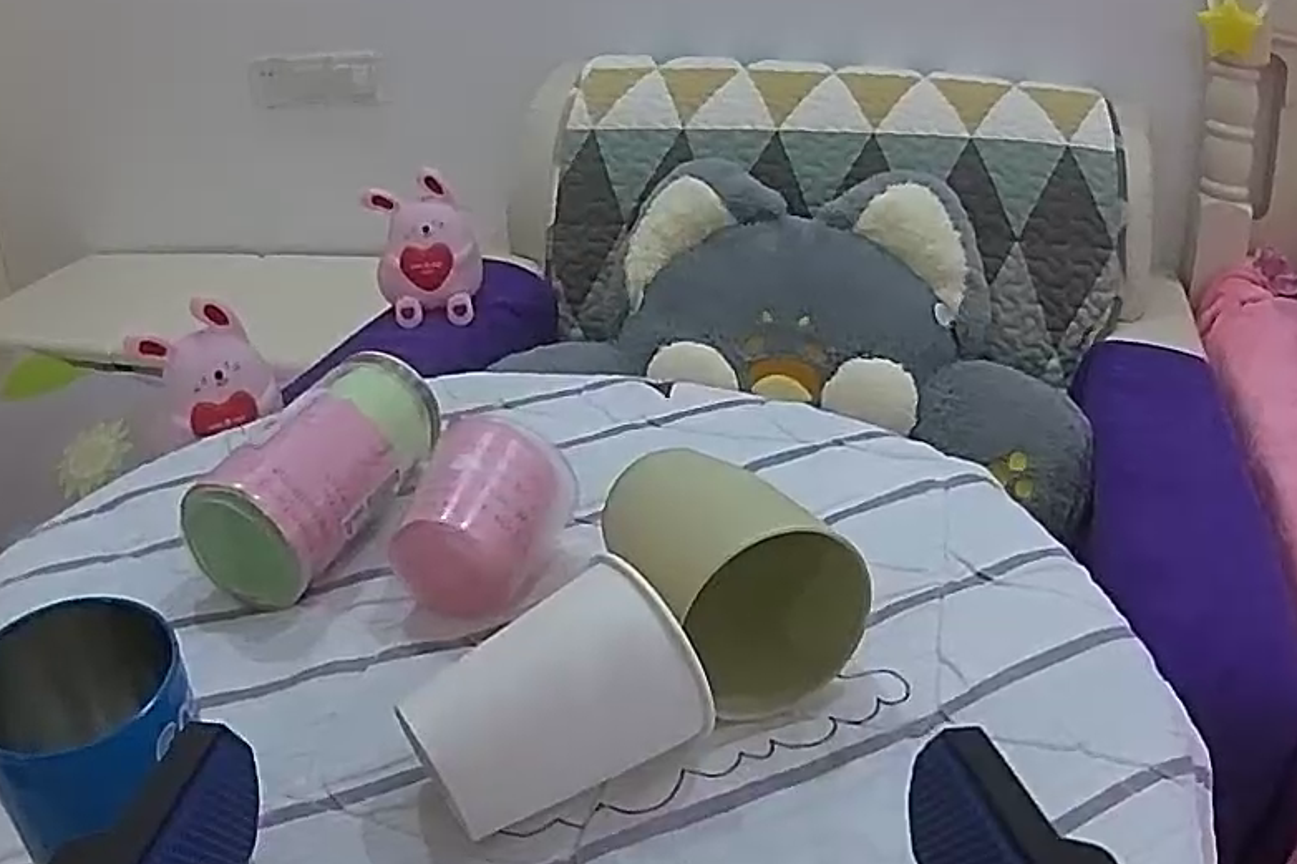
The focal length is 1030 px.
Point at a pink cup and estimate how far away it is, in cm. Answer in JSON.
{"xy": [476, 514], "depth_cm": 40.4}
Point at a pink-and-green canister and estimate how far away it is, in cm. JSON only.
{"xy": [310, 496], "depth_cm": 42.5}
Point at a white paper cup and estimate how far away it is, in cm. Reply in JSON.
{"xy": [558, 725], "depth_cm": 30.1}
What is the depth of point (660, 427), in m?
0.550
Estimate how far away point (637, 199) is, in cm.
113.1
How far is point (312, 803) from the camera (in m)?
0.336
